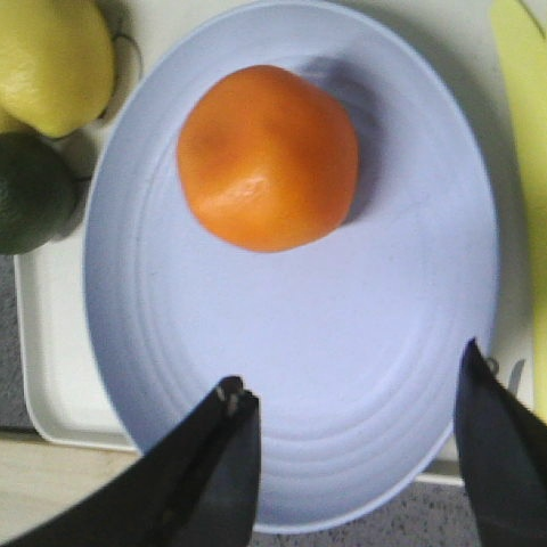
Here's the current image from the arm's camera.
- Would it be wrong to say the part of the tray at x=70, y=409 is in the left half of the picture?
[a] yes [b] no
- b
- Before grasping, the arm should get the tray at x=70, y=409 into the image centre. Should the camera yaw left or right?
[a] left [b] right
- a
